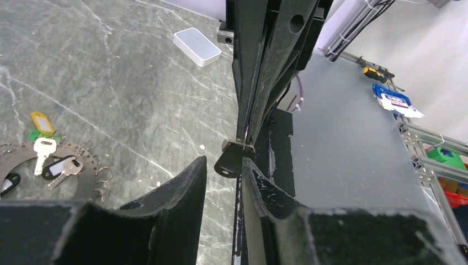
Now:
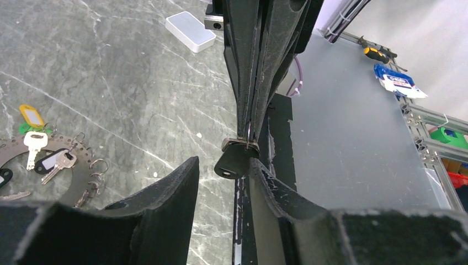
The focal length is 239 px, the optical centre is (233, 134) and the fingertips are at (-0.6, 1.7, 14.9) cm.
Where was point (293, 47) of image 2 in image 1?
[294, 64]
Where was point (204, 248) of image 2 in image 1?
[204, 258]
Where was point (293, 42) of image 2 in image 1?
[293, 59]
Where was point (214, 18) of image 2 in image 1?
[226, 33]
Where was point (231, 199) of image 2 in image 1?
[231, 211]
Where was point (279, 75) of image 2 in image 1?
[279, 88]
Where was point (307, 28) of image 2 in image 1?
[307, 48]
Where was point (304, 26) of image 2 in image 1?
[305, 46]
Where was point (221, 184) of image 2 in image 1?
[222, 196]
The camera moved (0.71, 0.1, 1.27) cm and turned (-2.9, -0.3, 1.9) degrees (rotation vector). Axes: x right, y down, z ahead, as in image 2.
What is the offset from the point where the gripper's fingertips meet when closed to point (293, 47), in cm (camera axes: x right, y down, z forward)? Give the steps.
In image 1: (294, 64)
Lens distortion: small
With the camera's turn undone = (294, 64) rotated by (2.9, 0.3, -1.9) degrees = (294, 48)
Parallax in x = 294 - 293 = 1 px, too small to triangulate
Depth: about 17.1 cm
Right of the camera = (x - centre x) * depth / focal length = (293 - 233) * 17.1 / 239 = 4.3 cm
Down from the camera = (y - centre y) * depth / focal length = (47 - 134) * 17.1 / 239 = -6.2 cm
Offset = (right, down, depth) - fingertips = (4.3, -6.2, 17.1) - (-0.6, 1.7, 14.9) = (4.9, -7.9, 2.2) cm
Between the fingers? no
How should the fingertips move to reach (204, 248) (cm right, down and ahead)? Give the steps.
In image 1: (204, 258)
Lens distortion: small
With the camera's turn undone = (204, 258) rotated by (2.9, 0.3, -1.9) degrees = (210, 244)
Parallax in x = 210 - 204 = 6 px, too small to triangulate
Depth: about 34.8 cm
Right of the camera = (x - centre x) * depth / focal length = (204 - 233) * 34.8 / 239 = -4.2 cm
Down from the camera = (y - centre y) * depth / focal length = (248 - 134) * 34.8 / 239 = 16.6 cm
Offset = (right, down, depth) - fingertips = (-4.2, 16.6, 34.8) - (-0.6, 1.7, 14.9) = (-3.6, 14.9, 19.9) cm
Between the fingers? no
